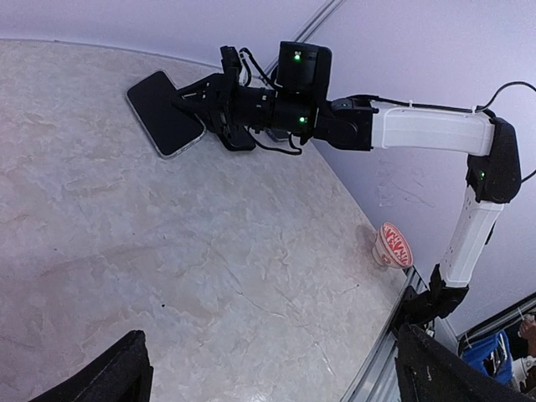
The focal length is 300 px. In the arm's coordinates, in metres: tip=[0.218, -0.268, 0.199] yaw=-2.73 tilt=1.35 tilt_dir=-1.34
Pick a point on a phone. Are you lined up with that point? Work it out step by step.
Phone: pixel (173, 130)
Where the gripper would land if lowered straight down: (132, 394)
Gap right in the picture ≈ -0.048 m (measured in the arm's xy plane; from this camera angle, the point appears right of the landing spot)
Gap up in the picture ≈ 0.328 m
Picture right, in the arm's axes = (cos(yaw), sin(yaw)) = (cos(-2.73), sin(-2.73)) = (-0.916, -0.400)
Picture up, in the arm's axes = (-sin(yaw), cos(yaw)) = (0.400, -0.916)
Move = gap right × picture right + gap up × picture up = -0.048 × (-0.916, -0.400) + 0.328 × (0.400, -0.916) = (0.175, -0.281) m
New position = tip + move = (0.218, -0.268) + (0.175, -0.281) = (0.393, -0.549) m
Length of the move = √(0.175² + (-0.281)²) = 0.331 m
Lined up (within 0.02 m)? 0.331 ≥ 0.02, so no
